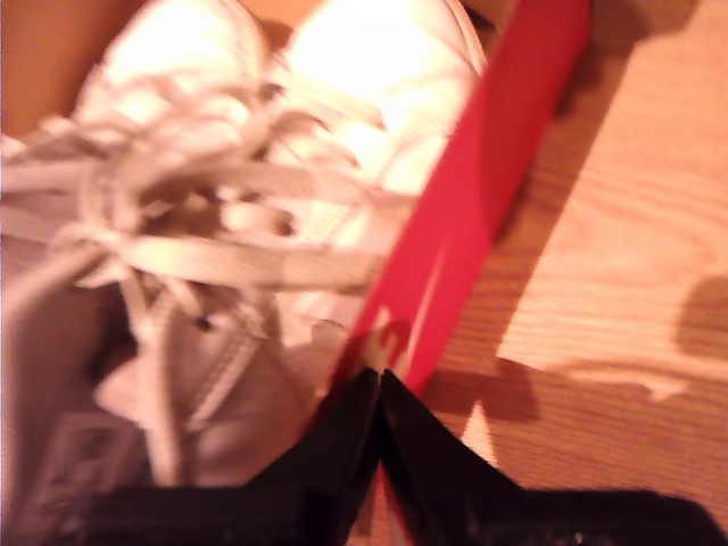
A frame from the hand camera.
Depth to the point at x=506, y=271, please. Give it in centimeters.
19.3 centimeters

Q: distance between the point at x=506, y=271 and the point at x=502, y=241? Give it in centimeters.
1.2 centimeters

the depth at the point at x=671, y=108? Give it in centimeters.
19.4 centimeters

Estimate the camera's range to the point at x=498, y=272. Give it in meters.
0.194 meters

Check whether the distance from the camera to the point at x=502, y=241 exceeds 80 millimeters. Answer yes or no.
yes

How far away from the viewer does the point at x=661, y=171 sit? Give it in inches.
7.4 inches

